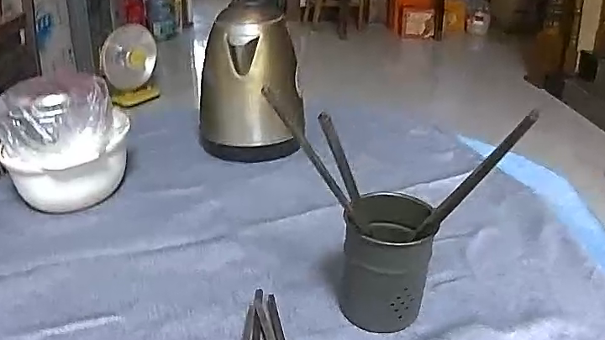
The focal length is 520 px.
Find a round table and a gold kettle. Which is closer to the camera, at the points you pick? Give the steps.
Round table: pixel (123, 285), depth ≈ 51.6 cm
Gold kettle: pixel (249, 91), depth ≈ 69.6 cm
Compare the depths: 51.6 < 69.6
Answer: round table
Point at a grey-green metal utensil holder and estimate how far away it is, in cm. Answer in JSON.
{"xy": [386, 264], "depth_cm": 41.2}
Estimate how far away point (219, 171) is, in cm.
72.4
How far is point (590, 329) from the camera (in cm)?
43.1
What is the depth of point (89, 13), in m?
2.793
